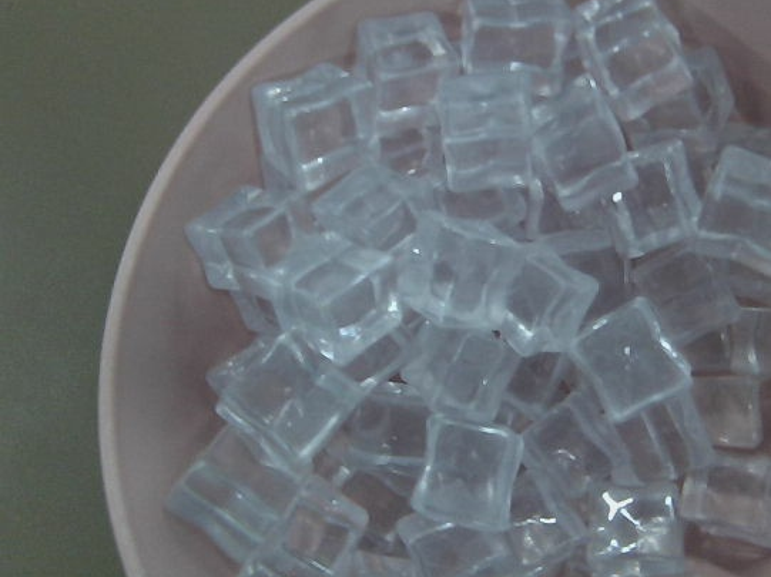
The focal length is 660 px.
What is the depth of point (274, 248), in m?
0.17
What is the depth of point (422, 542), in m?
0.18
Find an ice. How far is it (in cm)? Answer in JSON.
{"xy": [463, 487], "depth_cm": 17.5}
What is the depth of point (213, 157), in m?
0.17
